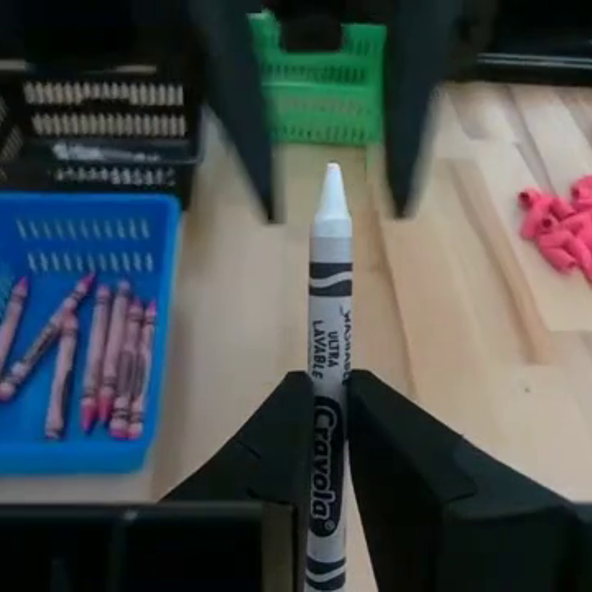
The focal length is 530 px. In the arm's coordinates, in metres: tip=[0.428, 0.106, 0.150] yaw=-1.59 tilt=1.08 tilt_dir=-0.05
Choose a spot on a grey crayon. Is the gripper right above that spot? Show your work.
Grey crayon: pixel (328, 356)
Going straight down, the gripper lands at: (337, 389)
Gap right in the image ≈ -0.004 m
Gap up in the image ≈ 0.001 m
Image right, in the arm's axes = (cos(yaw), sin(yaw)) = (cos(-1.59), sin(-1.59)) = (-0.019, -1.000)
Image up, in the arm's axes = (-sin(yaw), cos(yaw)) = (1.000, -0.019)
Move = gap right · image right + gap up · image up = -0.004 · (-0.019, -1.000) + 0.001 · (1.000, -0.019) = (0.001, 0.004) m
Goal = tip + move = (0.428, 0.106) + (0.001, 0.004) = (0.429, 0.110) m
Distance to move = √(0.001² + 0.004²) = 0.004 m
Lined up (within 0.02 m)? 0.004 < 0.02, so yes
